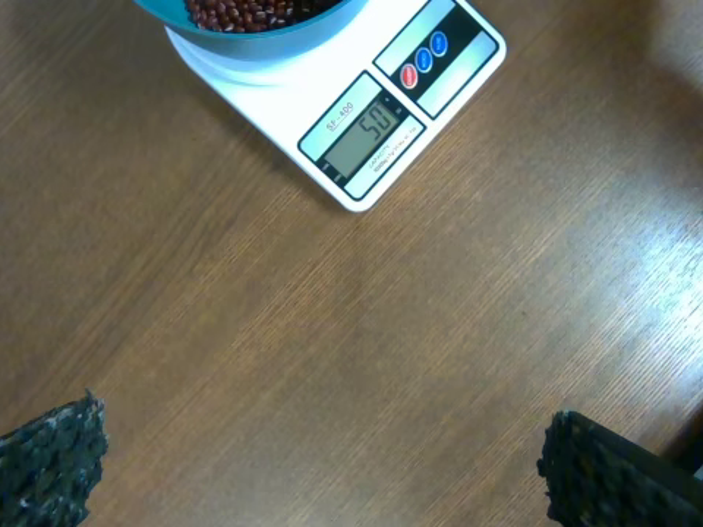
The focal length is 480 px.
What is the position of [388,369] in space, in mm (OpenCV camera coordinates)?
(24, 71, 319)

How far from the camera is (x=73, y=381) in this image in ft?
1.043

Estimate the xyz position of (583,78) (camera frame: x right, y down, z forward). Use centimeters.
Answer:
(15.9, -12.7, 33.1)

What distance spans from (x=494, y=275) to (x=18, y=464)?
0.294 meters

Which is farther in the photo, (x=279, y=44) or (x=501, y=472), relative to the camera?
(x=501, y=472)

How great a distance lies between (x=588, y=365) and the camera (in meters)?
0.320

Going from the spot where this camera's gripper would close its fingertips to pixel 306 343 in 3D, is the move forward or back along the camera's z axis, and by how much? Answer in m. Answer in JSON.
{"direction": "forward", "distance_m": 0.225}

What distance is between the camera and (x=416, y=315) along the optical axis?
321 millimetres

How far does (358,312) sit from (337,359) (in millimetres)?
34

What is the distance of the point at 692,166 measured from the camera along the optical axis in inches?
12.90

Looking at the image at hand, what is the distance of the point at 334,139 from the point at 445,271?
11.4cm

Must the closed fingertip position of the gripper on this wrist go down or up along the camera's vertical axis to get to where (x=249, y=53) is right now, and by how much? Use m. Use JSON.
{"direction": "up", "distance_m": 0.151}

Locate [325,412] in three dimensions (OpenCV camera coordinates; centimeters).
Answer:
(-1.8, 9.9, 31.7)

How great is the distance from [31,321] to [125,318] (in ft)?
0.221

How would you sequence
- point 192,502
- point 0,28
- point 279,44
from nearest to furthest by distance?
1. point 279,44
2. point 192,502
3. point 0,28

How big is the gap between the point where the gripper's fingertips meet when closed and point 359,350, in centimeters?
22.6

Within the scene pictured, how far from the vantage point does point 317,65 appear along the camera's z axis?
0.981 feet

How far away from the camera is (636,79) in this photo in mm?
331

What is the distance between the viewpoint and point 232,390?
318 mm

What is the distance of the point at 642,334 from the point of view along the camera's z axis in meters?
0.321

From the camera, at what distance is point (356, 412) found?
317mm

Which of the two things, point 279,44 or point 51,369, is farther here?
point 51,369

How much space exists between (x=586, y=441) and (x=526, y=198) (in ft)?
0.859

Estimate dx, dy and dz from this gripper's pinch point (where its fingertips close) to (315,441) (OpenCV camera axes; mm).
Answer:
(-19, 85, 221)

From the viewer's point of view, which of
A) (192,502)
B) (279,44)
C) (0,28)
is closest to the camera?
(279,44)

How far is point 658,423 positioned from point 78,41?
479 mm

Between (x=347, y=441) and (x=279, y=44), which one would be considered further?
(x=347, y=441)
